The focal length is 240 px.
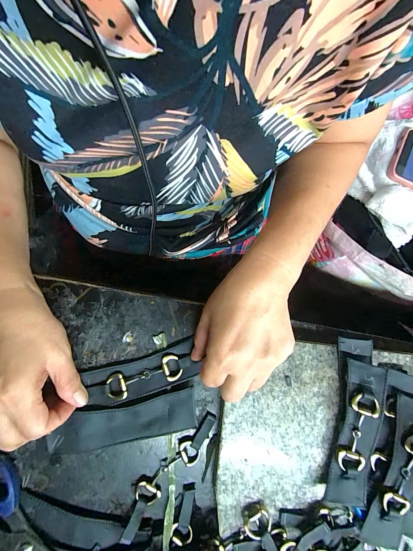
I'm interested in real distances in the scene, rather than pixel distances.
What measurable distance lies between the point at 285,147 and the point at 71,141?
17.5 cm

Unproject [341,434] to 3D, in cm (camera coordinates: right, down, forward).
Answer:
(13.4, 15.8, 23.9)

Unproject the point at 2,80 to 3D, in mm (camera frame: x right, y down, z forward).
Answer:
(-131, -126, 155)

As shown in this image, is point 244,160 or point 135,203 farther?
point 135,203

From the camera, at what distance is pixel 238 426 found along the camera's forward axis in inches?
9.45

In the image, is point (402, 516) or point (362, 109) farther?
point (402, 516)

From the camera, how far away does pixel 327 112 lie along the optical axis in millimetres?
183

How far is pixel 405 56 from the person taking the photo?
15.9cm

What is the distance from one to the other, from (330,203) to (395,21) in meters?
0.129

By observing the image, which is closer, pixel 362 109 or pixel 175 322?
pixel 362 109

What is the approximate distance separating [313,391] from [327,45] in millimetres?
285

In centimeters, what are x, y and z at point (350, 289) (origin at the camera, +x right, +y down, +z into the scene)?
(26.3, 2.6, 44.2)

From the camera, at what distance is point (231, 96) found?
17.0 cm

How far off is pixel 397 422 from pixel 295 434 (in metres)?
0.103

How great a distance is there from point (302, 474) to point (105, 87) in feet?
1.202

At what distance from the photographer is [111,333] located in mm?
253

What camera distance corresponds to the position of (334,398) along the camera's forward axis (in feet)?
0.821

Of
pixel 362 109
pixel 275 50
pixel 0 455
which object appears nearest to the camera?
pixel 275 50

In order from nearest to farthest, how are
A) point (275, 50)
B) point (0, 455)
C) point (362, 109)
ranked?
1. point (275, 50)
2. point (362, 109)
3. point (0, 455)

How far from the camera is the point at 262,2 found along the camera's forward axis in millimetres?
130

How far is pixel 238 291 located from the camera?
7.90 inches

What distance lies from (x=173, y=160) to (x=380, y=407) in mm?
301

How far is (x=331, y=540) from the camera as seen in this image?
0.224 m
